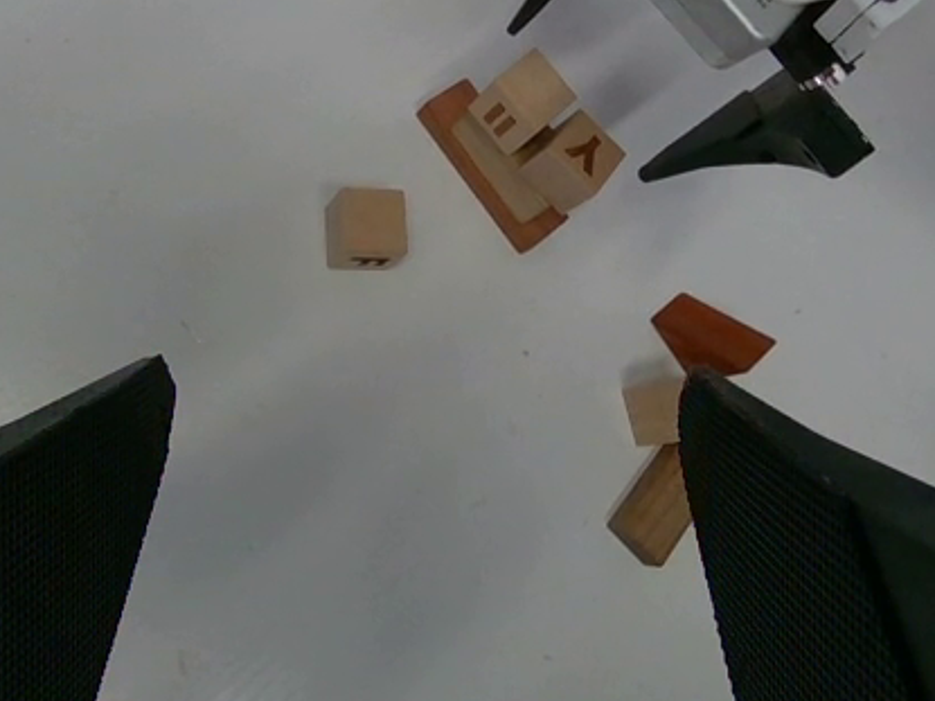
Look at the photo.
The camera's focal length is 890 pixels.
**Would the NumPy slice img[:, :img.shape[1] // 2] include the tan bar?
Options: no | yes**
no

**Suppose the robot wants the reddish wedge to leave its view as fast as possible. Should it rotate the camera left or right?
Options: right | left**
left

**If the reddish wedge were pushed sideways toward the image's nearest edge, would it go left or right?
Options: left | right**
right

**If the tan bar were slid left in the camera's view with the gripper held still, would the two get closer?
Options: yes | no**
yes

